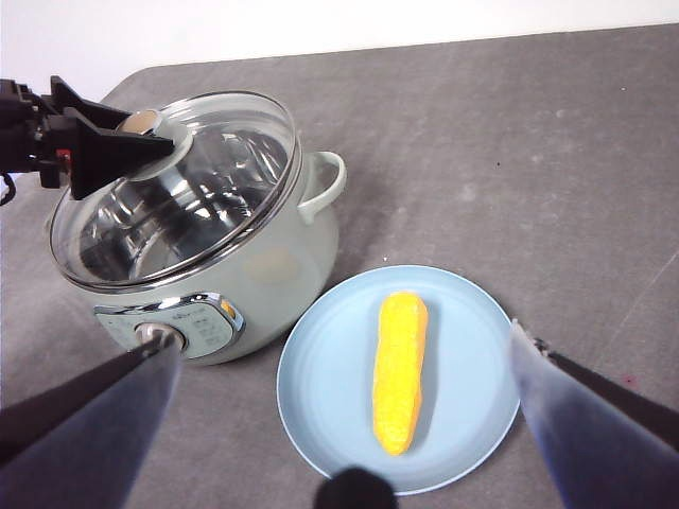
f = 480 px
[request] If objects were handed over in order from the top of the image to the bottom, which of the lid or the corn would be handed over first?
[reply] The lid
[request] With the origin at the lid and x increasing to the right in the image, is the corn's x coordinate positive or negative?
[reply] Positive
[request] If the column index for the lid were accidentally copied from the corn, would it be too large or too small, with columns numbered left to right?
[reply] Too large
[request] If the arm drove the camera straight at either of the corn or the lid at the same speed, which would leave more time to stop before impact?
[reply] The lid
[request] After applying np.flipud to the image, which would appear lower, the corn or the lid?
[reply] The lid
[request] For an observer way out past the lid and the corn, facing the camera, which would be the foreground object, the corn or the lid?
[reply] The lid
